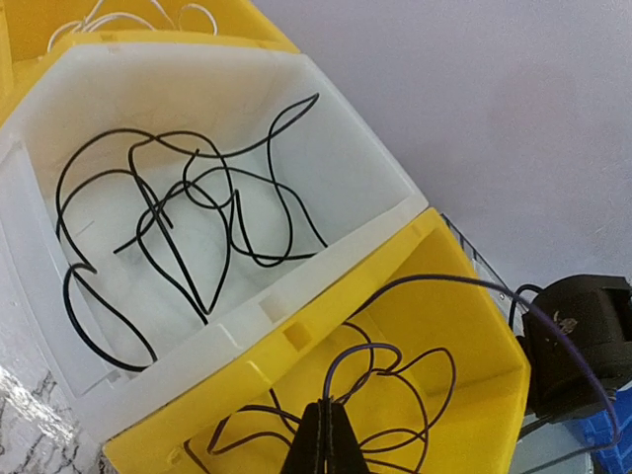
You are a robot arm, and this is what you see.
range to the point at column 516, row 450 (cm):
25.5
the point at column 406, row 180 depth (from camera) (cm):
17.2
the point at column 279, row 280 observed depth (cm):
9.1
